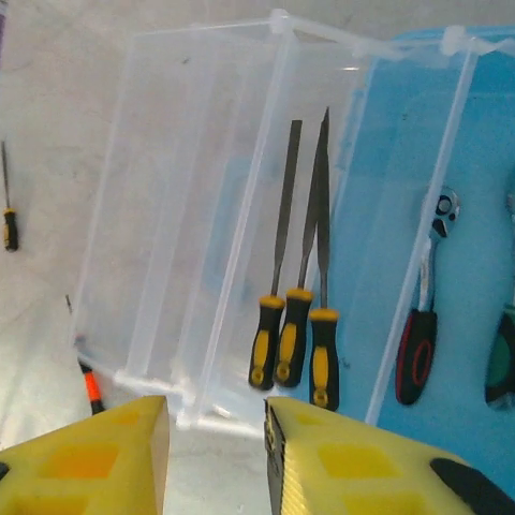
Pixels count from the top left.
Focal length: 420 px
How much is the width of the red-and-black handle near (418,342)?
21 mm
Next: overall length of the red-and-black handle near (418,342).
65 mm
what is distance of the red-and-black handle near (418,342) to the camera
275 mm
